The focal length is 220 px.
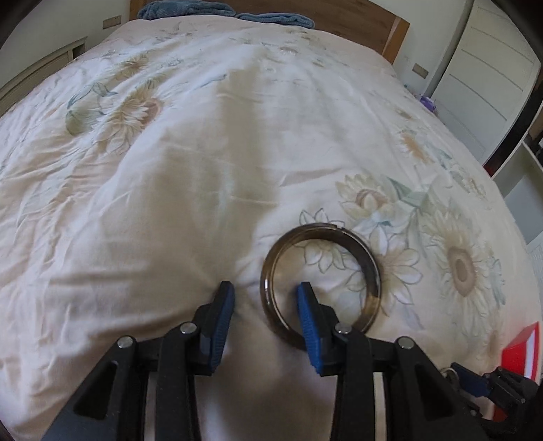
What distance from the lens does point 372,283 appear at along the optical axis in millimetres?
118

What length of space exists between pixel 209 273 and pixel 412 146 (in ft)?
1.040

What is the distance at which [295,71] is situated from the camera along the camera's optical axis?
31.7 cm

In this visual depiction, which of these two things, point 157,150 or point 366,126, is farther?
point 366,126

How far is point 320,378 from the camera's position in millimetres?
85

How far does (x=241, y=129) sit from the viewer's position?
159mm

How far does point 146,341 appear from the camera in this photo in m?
0.064

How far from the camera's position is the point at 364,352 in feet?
0.194

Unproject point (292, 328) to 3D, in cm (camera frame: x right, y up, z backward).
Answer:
(1.1, -5.1, -9.4)

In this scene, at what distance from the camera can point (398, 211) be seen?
15.2cm

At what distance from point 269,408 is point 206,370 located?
0.142ft

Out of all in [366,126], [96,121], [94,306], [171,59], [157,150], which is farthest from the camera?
[171,59]

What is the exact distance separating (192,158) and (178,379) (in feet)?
0.352

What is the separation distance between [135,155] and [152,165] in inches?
0.62

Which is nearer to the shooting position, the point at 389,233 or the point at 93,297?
the point at 93,297

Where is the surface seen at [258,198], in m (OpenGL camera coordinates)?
(-0.008, 0.013, -0.130)

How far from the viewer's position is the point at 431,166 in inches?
9.41

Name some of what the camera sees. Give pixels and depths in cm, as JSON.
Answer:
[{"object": "duvet", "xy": [164, 212], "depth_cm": 9.1}]
